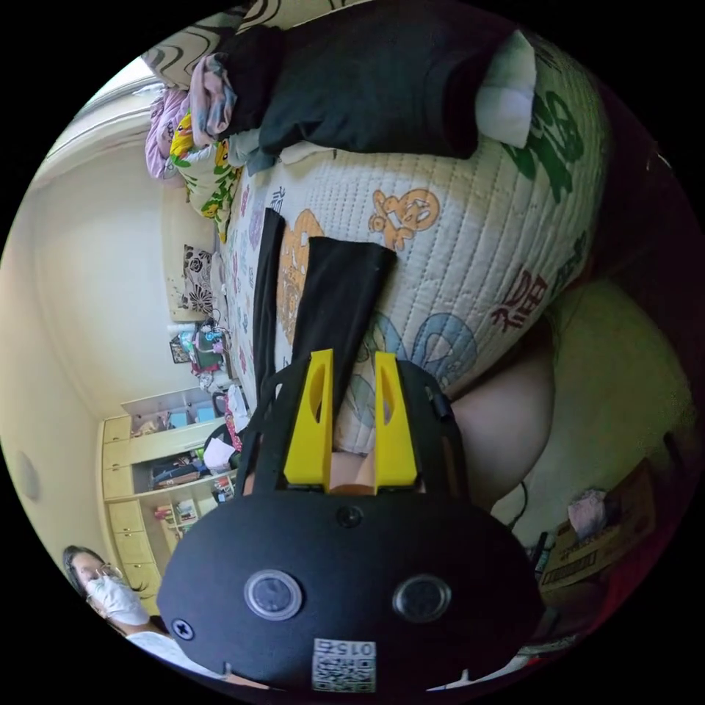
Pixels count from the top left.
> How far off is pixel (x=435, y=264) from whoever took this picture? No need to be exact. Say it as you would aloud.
Thirteen centimetres
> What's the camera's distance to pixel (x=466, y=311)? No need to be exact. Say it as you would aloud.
Thirteen centimetres
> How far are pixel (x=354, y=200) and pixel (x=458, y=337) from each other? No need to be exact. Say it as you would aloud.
Fifteen centimetres
